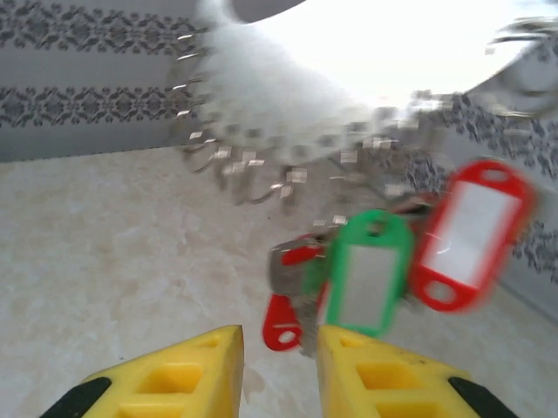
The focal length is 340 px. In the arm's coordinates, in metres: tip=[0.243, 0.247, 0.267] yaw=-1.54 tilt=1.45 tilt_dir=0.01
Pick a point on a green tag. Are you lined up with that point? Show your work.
Green tag: pixel (372, 252)
Going straight down, the gripper lands: below the picture
Error right in the picture ≈ 0.026 m
Error up in the picture ≈ 0.022 m
Picture right, in the arm's axes = (cos(yaw), sin(yaw)) = (cos(-1.54), sin(-1.54)) = (0.031, -1.000)
Picture up, in the arm's axes = (-sin(yaw), cos(yaw)) = (1.000, 0.031)
Move = error right × picture right + error up × picture up = 0.026 × (0.031, -1.000) + 0.022 × (1.000, 0.031) = (0.023, -0.025) m
Target = tip + move = (0.243, 0.247) + (0.023, -0.025) = (0.266, 0.222) m
Distance to move = √(0.023² + (-0.025)²) = 0.034 m
Lined up (within 0.02 m)? 0.034 ≥ 0.02, so no
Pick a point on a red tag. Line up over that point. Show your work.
Red tag: pixel (473, 225)
Going straight down, the gripper lands: below the picture
Error right in the picture ≈ 0.053 m
Error up in the picture ≈ 0.022 m
Picture right, in the arm's axes = (cos(yaw), sin(yaw)) = (cos(-1.54), sin(-1.54)) = (0.031, -1.000)
Picture up, in the arm's axes = (-sin(yaw), cos(yaw)) = (1.000, 0.031)
Move = error right × picture right + error up × picture up = 0.053 × (0.031, -1.000) + 0.022 × (1.000, 0.031) = (0.024, -0.052) m
Target = tip + move = (0.243, 0.247) + (0.024, -0.052) = (0.267, 0.195) m
Distance to move = √(0.024² + (-0.052)²) = 0.057 m
Lined up already (within 0.02 m)? 0.057 ≥ 0.02, so no
